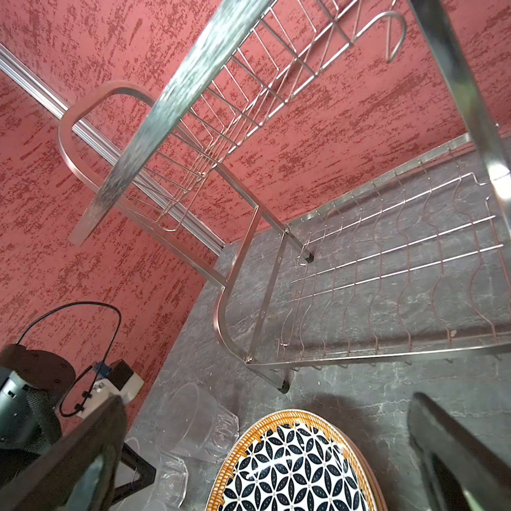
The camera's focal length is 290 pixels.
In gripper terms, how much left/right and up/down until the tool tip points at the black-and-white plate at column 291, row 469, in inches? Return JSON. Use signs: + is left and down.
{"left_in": -1.4, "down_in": 10.2}
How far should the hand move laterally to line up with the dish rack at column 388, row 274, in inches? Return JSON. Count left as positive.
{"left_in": -7.3}
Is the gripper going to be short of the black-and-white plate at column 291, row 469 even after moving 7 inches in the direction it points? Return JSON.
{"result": false}
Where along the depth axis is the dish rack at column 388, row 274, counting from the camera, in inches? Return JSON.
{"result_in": 16.1}
